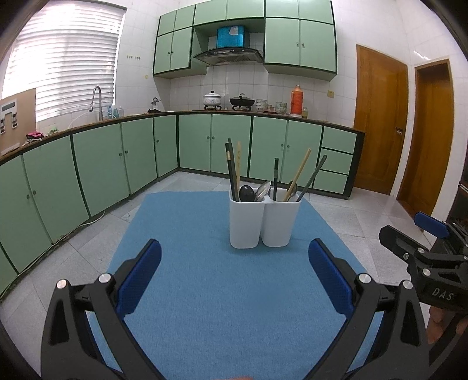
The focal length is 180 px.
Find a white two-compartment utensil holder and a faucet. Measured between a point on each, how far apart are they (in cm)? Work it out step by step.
White two-compartment utensil holder: pixel (246, 215), depth ≈ 35.5 cm
Faucet: pixel (98, 87), depth ≈ 111.9 cm
Difference across the image ≈ 169.2 cm
Depth difference = 111.9 - 35.5 = 76.4 cm
Distance = √(difference across the image² + depth difference²) = √(169.2² + 76.4²) = 185.6 cm
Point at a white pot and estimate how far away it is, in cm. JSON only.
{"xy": [210, 99], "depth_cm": 197.3}
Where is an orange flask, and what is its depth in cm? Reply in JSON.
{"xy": [296, 94], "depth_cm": 154.4}
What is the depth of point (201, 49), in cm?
183.7
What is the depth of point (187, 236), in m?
0.42
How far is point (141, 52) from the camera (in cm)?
158.6
